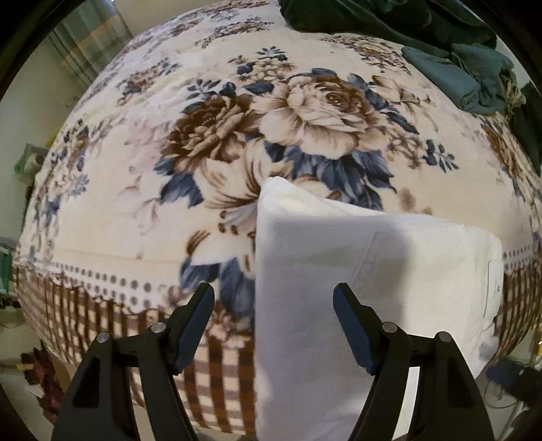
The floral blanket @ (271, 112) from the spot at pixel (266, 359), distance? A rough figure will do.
I get 28 centimeters.
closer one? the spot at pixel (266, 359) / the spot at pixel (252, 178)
That's the spot at pixel (266, 359).
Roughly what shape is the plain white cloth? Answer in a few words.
roughly rectangular
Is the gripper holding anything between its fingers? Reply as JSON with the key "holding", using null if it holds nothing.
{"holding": null}
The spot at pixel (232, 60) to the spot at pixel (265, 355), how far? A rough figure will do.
About 48 centimeters apart.
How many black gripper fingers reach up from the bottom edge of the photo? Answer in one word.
Two
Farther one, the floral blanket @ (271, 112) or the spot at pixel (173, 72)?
The spot at pixel (173, 72) is deeper.
